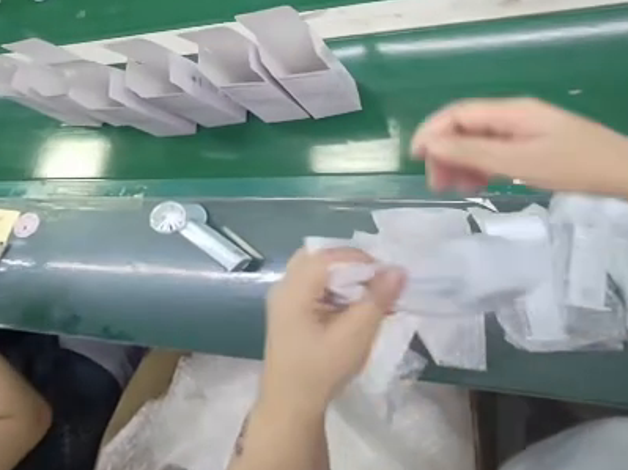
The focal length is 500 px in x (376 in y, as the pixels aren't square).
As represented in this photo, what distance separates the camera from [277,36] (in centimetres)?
50.8

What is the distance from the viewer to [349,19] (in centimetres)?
66.0

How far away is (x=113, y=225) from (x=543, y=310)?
635 millimetres

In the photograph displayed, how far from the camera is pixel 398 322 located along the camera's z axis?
57.2cm

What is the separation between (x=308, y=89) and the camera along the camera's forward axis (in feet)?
1.948

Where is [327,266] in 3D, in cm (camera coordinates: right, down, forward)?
(0.9, 2.4, 33.5)

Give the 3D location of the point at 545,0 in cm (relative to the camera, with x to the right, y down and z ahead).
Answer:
(31.9, -40.9, 58.6)

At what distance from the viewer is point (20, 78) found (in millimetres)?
699

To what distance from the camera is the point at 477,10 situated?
0.616m

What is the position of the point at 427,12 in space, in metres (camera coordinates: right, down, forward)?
(0.167, -0.412, 0.627)

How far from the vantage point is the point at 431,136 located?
11.49 inches

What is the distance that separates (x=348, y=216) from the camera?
65.4cm

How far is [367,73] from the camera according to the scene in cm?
65.5
